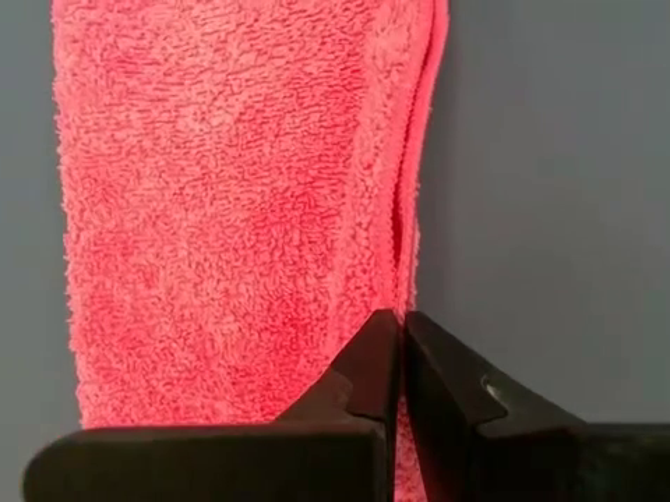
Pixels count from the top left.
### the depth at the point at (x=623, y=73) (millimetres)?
153

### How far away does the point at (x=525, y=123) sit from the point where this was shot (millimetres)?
157

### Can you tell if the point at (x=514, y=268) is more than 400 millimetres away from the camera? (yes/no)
No

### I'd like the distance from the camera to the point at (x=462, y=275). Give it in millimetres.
155

